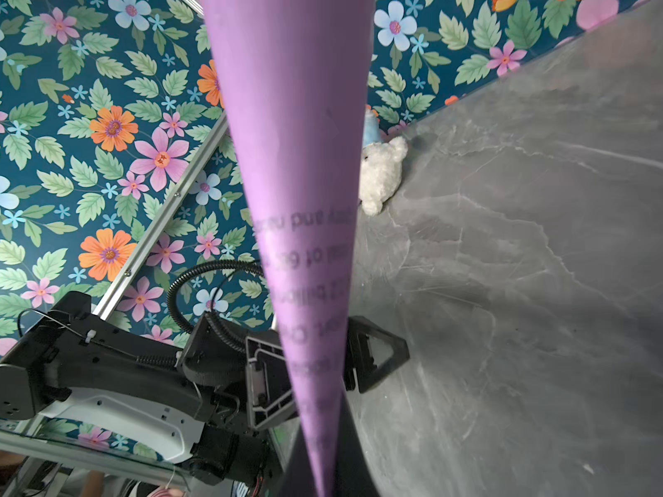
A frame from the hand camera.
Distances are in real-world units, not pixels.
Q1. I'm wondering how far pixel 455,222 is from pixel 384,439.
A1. Somewhere around 28.7 cm.

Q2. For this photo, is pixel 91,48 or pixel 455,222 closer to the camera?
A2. Pixel 455,222 is the nearer one.

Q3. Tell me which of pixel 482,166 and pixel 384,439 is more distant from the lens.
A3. Pixel 482,166 is further.

